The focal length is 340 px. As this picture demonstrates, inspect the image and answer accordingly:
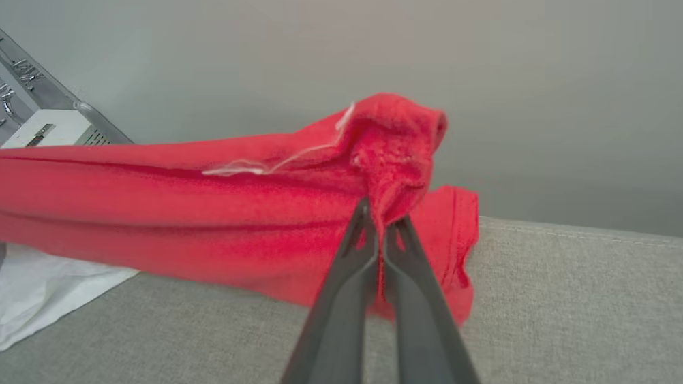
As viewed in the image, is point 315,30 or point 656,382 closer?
point 656,382

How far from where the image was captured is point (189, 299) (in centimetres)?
22.8

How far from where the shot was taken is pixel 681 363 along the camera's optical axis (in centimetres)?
14.9

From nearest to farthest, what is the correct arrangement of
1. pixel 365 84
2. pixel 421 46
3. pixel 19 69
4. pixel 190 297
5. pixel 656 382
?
1. pixel 656 382
2. pixel 190 297
3. pixel 421 46
4. pixel 365 84
5. pixel 19 69

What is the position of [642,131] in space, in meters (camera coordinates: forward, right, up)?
(0.275, 0.273, 0.055)

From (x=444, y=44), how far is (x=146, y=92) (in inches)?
16.51

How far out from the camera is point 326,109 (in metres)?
0.386

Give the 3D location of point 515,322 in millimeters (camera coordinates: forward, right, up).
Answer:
(178, 95, -71)

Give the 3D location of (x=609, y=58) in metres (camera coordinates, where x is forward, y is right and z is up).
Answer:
(0.233, 0.205, 0.102)

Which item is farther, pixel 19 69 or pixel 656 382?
pixel 19 69

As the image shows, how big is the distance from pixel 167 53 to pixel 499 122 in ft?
1.245

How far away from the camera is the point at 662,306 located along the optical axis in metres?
0.166

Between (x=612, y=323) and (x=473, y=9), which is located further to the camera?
(x=473, y=9)

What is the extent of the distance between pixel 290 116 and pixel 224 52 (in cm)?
10.1

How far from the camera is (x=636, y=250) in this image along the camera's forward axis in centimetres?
18.6

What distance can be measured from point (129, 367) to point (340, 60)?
28.4 cm

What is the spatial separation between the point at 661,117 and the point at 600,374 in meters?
0.237

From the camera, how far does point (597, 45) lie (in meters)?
0.228

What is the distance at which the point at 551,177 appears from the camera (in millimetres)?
363

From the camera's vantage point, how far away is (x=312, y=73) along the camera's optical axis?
13.66 inches

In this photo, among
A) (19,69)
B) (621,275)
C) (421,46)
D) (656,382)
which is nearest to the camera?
(656,382)

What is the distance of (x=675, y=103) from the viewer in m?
0.243

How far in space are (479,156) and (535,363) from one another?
0.251 meters
